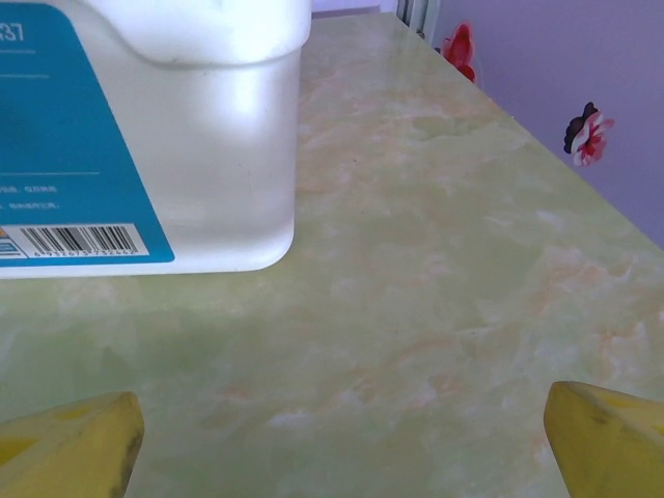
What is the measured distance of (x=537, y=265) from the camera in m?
0.202

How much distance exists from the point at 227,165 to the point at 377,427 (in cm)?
10.7

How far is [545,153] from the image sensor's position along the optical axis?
267 millimetres

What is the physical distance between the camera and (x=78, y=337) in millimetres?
165

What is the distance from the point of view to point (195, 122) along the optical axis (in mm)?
119

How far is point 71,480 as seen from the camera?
72mm

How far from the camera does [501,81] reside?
38.1 cm

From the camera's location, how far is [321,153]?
25.5 centimetres

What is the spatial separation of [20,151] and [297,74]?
88 mm

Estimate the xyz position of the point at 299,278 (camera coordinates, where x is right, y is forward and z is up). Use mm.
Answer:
(-17, 190, -14)

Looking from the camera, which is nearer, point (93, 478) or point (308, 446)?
point (93, 478)

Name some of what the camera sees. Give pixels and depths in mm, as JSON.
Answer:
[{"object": "barcode", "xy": [81, 241], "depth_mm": 156}, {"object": "blue label", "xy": [73, 156], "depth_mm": 124}, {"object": "white storage box", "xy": [228, 135], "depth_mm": 124}]

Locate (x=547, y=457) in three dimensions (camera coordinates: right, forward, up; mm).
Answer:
(76, 143, -74)

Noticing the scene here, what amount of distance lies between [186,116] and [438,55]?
310 mm

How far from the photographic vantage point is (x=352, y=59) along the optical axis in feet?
1.138

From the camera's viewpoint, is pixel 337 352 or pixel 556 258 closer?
pixel 337 352

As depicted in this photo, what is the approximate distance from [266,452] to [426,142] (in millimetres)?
210

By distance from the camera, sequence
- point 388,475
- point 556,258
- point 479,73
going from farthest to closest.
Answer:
1. point 479,73
2. point 556,258
3. point 388,475
